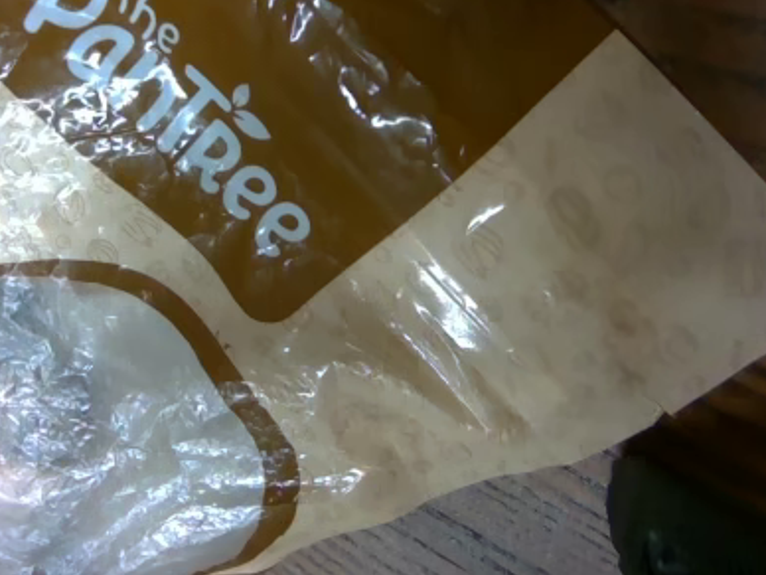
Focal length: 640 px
How much more forward travel do the fingers need to be level with the snack pouch at (267,230)?
1.8 centimetres
what's the in-plane offset to the snack pouch at (267,230) from the tool tip's line
left 0.6 centimetres, then up 3.2 centimetres
